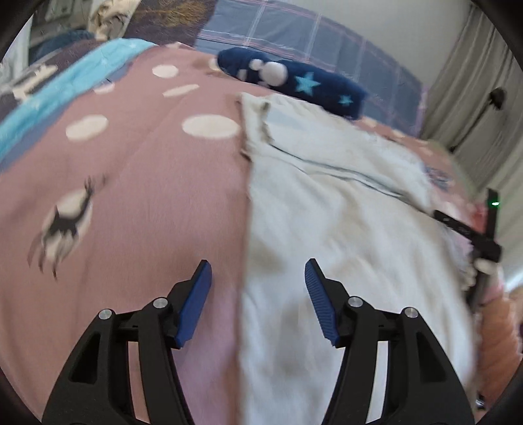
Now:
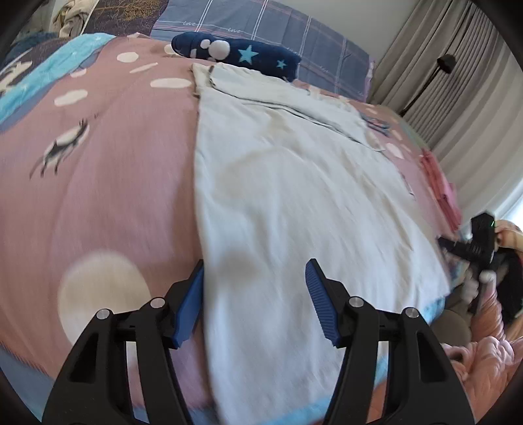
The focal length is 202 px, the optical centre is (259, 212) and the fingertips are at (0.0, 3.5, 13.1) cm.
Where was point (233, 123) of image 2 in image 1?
[297, 219]
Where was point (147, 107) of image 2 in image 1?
[175, 179]
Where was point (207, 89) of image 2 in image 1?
[260, 147]
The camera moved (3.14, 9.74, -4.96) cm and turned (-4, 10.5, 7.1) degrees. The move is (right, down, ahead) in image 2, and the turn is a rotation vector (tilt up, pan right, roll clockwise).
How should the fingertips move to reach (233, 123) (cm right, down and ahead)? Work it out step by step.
Same point in image 1: (297, 219)
Lens distortion: too large to triangulate
Estimated depth ≈ 21.8 cm
Right of the camera ≈ -2.9 cm
Down from the camera ≈ -10.3 cm
Offset = (right, down, depth) - fingertips = (-2.9, -10.3, 21.8) - (0.0, 3.5, 13.1) = (-2.9, -13.8, 8.7) cm
If I closed now, would that point be between the fingertips? no
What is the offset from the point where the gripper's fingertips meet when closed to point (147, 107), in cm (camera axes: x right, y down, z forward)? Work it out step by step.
Same point in image 1: (175, 179)
Lens distortion: too large to triangulate
Estimated depth ≈ 18.9 cm
Right of the camera ≈ -13.2 cm
Down from the camera ≈ -12.4 cm
Offset = (right, down, depth) - fingertips = (-13.2, -12.4, 18.9) - (0.0, 3.5, 13.1) = (-13.2, -15.9, 5.8) cm
If I closed now, would that point be between the fingertips? no
